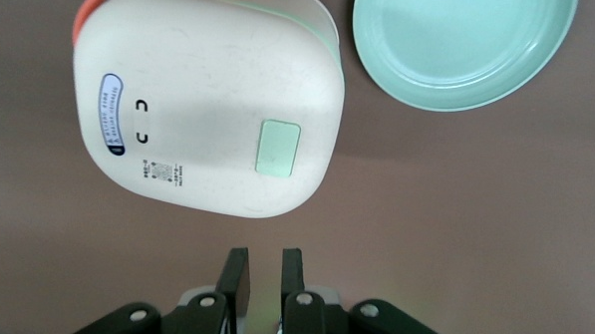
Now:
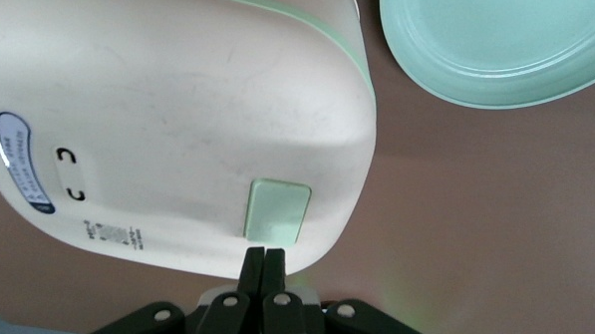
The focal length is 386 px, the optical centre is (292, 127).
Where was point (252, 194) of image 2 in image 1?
[262, 132]
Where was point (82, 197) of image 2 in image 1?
[145, 140]
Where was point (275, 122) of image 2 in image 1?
[277, 76]
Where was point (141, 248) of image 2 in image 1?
[180, 185]
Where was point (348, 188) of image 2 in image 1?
[325, 130]
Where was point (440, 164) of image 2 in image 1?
[411, 165]
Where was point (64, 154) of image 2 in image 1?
[140, 104]
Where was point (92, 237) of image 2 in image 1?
[146, 176]
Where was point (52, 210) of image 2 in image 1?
[122, 152]
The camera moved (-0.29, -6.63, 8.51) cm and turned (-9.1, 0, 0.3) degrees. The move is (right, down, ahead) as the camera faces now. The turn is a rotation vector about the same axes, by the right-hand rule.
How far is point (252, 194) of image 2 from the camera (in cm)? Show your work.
Same point in image 1: (262, 132)
Lens distortion: small
Corrected for the turn = (262, 132) rotated by (9.1, 0, -0.3) degrees = (262, 70)
Shift in y = 70 - 194 = -124 px
Pixels from centre = 70 - 127 = -57 px
Depth = (focal length * move down - pixels from centre * move ahead) / shift = (386 * (-6.63) - (-57) * 8.51) / (-124) = (-2559.18 - (-485.07)) / (-124) = -2074.11 / (-124) = 16.7 cm
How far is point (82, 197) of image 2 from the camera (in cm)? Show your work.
Same point in image 1: (145, 140)
Lens distortion: small
Corrected for the turn = (145, 140) rotated by (9.1, 0, -0.3) degrees = (144, 79)
Shift in y = 79 - 197 = -118 px
Pixels from centre = 79 - 127 = -48 px
Depth = (focal length * move down - pixels from centre * move ahead) / shift = (386 * (-6.63) - (-48) * 8.51) / (-118) = (-2559.18 - (-408.48)) / (-118) = -2150.7 / (-118) = 18.2 cm
